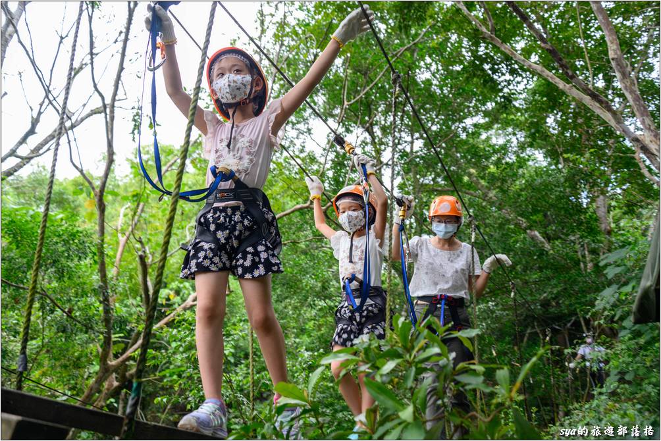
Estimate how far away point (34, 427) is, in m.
1.476
